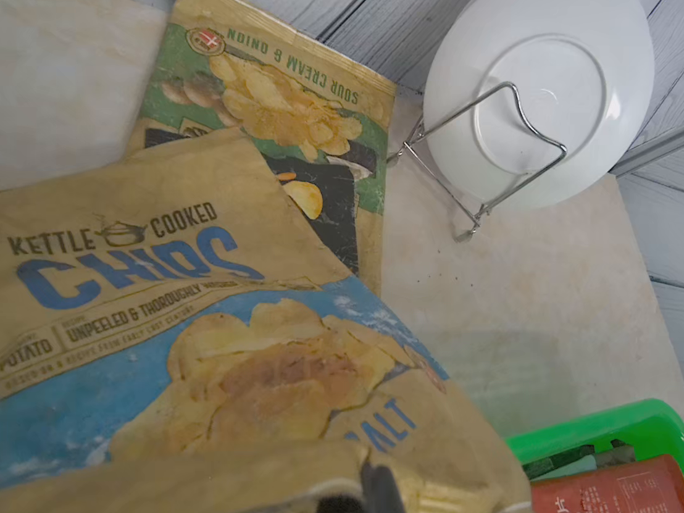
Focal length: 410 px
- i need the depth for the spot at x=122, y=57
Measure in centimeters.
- Approximately 29.3cm
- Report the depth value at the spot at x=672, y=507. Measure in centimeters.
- Approximately 35.5cm
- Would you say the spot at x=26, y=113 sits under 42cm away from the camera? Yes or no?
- Yes
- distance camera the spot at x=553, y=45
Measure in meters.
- Approximately 0.308m
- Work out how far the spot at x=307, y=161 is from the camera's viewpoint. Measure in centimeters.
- Approximately 33.6cm
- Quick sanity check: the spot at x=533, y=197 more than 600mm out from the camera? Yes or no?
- No
